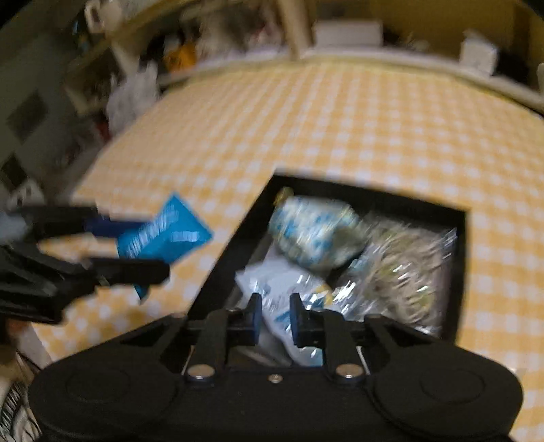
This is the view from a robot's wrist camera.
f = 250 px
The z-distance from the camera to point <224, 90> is 519 millimeters.
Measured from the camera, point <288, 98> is 433 millimeters away.
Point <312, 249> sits 192 millimeters from the camera.
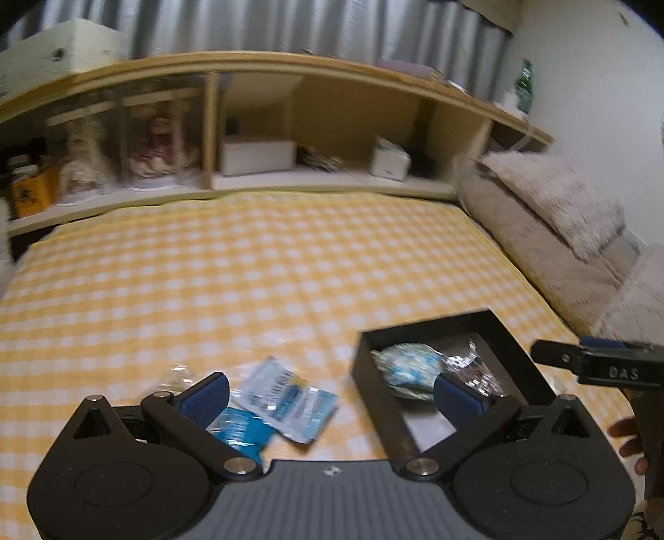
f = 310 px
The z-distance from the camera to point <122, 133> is 485 millimeters.
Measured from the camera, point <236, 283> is 420 millimeters away.
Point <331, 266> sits 484 millimeters from the camera.
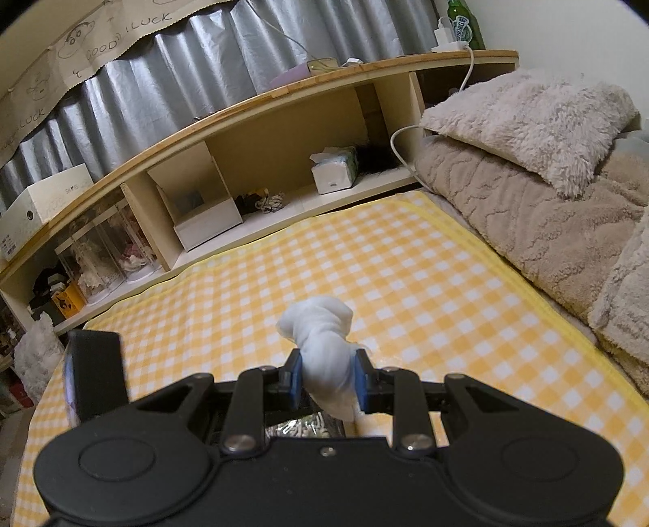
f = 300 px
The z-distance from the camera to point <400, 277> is 443 millimeters.
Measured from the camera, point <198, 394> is 74 millimeters away.
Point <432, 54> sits 513 millimeters from the camera.
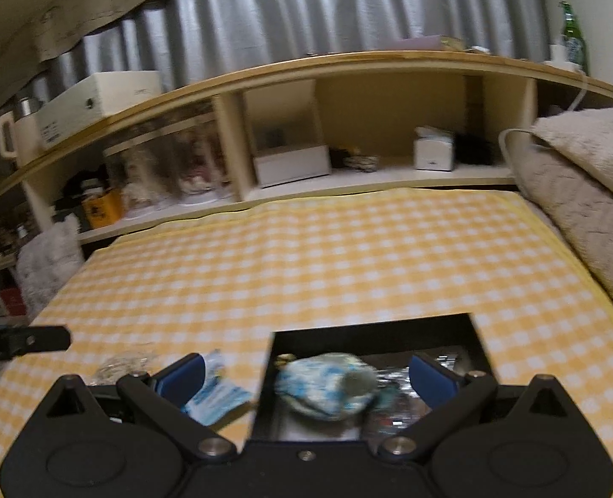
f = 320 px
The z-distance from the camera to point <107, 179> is 808 millimeters.
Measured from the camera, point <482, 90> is 732 millimeters away.
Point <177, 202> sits 790 millimeters from the camera.
